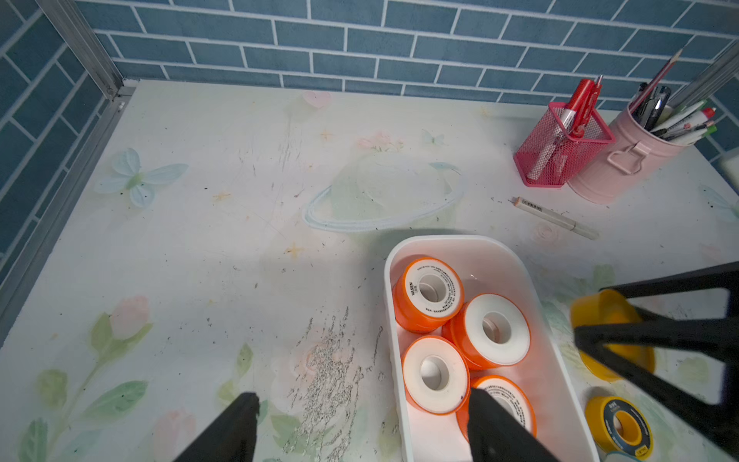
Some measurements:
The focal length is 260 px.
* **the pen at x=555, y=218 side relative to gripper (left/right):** Right.
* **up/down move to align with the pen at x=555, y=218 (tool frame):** 0.060m down.
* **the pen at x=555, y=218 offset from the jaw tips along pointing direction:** 0.321m.
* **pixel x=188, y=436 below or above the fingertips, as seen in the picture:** Below.
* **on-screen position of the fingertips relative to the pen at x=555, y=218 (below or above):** Below.
